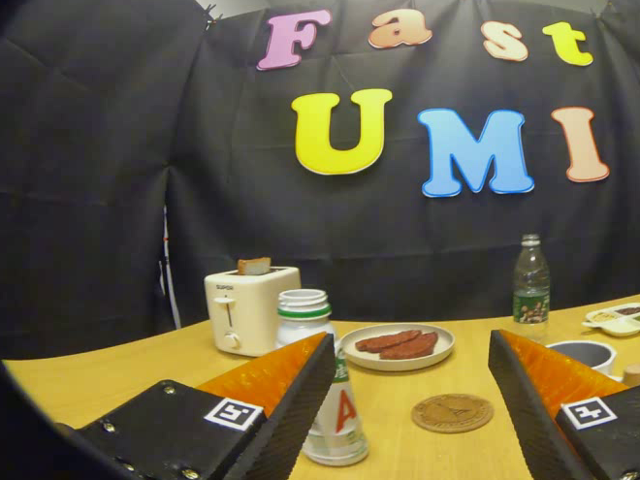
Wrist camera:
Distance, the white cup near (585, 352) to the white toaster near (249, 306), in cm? approximately 46.4 cm
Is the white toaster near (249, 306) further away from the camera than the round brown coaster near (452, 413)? yes
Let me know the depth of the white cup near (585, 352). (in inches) approximately 7.9 in
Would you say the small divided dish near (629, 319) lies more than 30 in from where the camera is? no
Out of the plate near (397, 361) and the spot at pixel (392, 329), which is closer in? the plate near (397, 361)
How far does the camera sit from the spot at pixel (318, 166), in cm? approximately 92.4 cm
